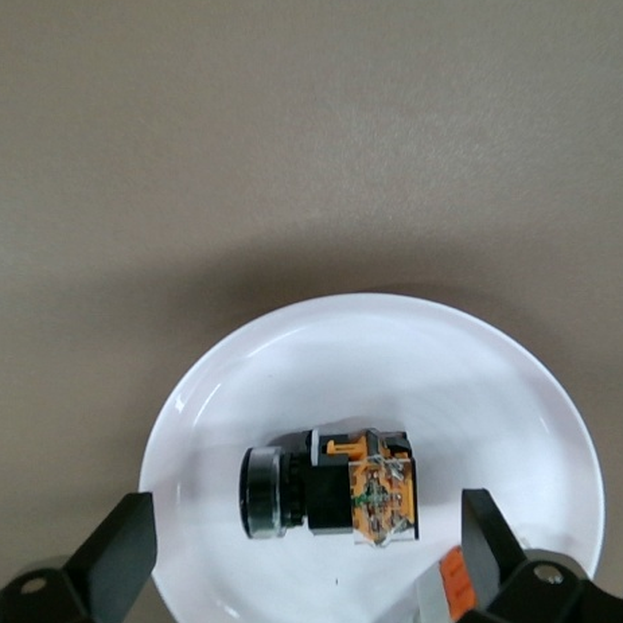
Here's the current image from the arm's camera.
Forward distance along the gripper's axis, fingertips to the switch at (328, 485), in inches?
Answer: The switch at (328, 485): 1.2 in.
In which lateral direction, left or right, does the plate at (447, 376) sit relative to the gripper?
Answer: Going by the photo, right.
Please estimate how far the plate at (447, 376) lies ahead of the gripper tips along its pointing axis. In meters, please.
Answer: Estimated 0.050 m.
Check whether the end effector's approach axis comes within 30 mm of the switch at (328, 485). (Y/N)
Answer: Y
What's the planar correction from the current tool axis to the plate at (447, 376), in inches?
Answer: Move the gripper 2.1 in to the right and 1.1 in up.
